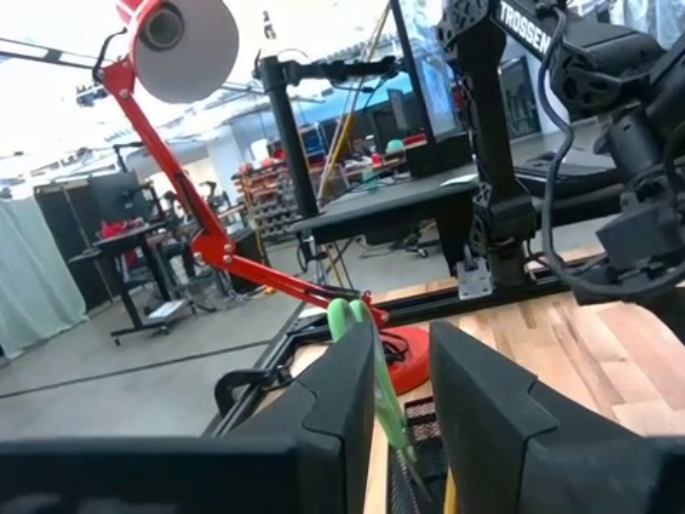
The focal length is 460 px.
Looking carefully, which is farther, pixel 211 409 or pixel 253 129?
pixel 253 129

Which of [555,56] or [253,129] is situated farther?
[253,129]

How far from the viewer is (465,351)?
8.6 centimetres

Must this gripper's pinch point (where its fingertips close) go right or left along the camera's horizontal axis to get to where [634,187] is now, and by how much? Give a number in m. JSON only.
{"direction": "right", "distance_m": 0.203}

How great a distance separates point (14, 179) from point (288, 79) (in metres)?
4.908

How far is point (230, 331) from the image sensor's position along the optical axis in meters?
3.718

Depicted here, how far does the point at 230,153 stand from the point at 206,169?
30.4 centimetres

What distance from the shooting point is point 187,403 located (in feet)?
8.862

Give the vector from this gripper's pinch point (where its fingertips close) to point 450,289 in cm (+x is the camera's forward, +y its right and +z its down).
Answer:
(65.3, 16.5, 3.3)

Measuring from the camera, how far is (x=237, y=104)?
490.7 cm

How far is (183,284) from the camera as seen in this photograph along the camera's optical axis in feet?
15.399

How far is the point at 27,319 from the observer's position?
4617 millimetres

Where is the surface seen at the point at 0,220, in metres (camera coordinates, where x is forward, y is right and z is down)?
(4.509, -3.271, -0.348)

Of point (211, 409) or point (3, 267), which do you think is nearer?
point (211, 409)

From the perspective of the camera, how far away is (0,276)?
445.7cm

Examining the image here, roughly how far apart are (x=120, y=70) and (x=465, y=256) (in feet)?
1.902

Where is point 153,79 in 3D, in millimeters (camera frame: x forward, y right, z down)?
(497, -200, -189)

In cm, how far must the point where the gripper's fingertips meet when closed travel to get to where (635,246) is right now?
27.4

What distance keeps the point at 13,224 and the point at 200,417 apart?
3.438 metres

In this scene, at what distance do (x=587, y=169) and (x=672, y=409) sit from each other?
27.74 inches

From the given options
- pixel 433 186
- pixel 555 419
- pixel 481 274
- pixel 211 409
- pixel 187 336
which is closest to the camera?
pixel 555 419

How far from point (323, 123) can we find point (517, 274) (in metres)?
3.517

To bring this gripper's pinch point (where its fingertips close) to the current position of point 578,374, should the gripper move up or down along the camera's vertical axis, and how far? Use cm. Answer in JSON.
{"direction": "down", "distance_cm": 10.1}

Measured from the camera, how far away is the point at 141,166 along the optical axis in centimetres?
480.7

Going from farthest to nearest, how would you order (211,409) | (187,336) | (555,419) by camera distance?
1. (187,336)
2. (211,409)
3. (555,419)

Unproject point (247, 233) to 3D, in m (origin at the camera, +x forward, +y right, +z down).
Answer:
(4.547, -0.920, -0.229)

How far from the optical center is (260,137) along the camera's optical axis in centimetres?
499.0
